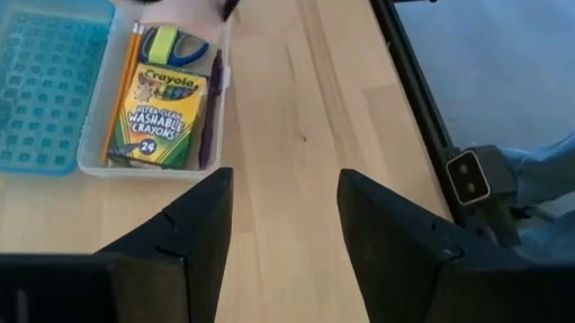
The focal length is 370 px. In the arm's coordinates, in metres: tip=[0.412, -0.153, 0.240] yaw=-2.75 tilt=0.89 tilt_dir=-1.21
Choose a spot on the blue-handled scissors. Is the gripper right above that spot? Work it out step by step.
Blue-handled scissors: at (172, 46)
Going straight down, the gripper lands at: (258, 287)
Error right in the image ≈ -0.098 m
Error up in the image ≈ 0.248 m
Image right, in the arm's axes = (cos(yaw), sin(yaw)) = (cos(-2.75), sin(-2.75)) = (-0.924, -0.382)
Image up, in the arm's axes = (-sin(yaw), cos(yaw)) = (0.382, -0.924)
Move = error right × image right + error up × image up = -0.098 × (-0.924, -0.382) + 0.248 × (0.382, -0.924) = (0.185, -0.192) m
Goal = tip + move = (0.412, -0.153) + (0.185, -0.192) = (0.597, -0.345) m
Distance to move = √(0.185² + (-0.192)²) = 0.267 m
Lined up (within 0.02 m)? 0.267 ≥ 0.02, so no
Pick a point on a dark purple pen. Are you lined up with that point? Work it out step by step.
Dark purple pen: at (209, 126)
Going straight down, the gripper lands at: (258, 287)
Error right in the image ≈ -0.050 m
Error up in the image ≈ 0.149 m
Image right, in the arm's axes = (cos(yaw), sin(yaw)) = (cos(-2.75), sin(-2.75)) = (-0.924, -0.382)
Image up, in the arm's axes = (-sin(yaw), cos(yaw)) = (0.382, -0.924)
Move = error right × image right + error up × image up = -0.050 × (-0.924, -0.382) + 0.149 × (0.382, -0.924) = (0.103, -0.119) m
Goal = tip + move = (0.412, -0.153) + (0.103, -0.119) = (0.515, -0.272) m
Distance to move = √(0.103² + (-0.119)²) = 0.157 m
Lined up (within 0.02 m)? 0.157 ≥ 0.02, so no
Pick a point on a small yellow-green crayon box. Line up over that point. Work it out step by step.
Small yellow-green crayon box: at (155, 115)
Going straight down, the gripper lands at: (258, 287)
Error right in the image ≈ -0.099 m
Error up in the image ≈ 0.147 m
Image right, in the arm's axes = (cos(yaw), sin(yaw)) = (cos(-2.75), sin(-2.75)) = (-0.924, -0.382)
Image up, in the arm's axes = (-sin(yaw), cos(yaw)) = (0.382, -0.924)
Move = error right × image right + error up × image up = -0.099 × (-0.924, -0.382) + 0.147 × (0.382, -0.924) = (0.148, -0.098) m
Goal = tip + move = (0.412, -0.153) + (0.148, -0.098) = (0.560, -0.251) m
Distance to move = √(0.148² + (-0.098)²) = 0.178 m
Already lined up (within 0.02 m)? 0.178 ≥ 0.02, so no
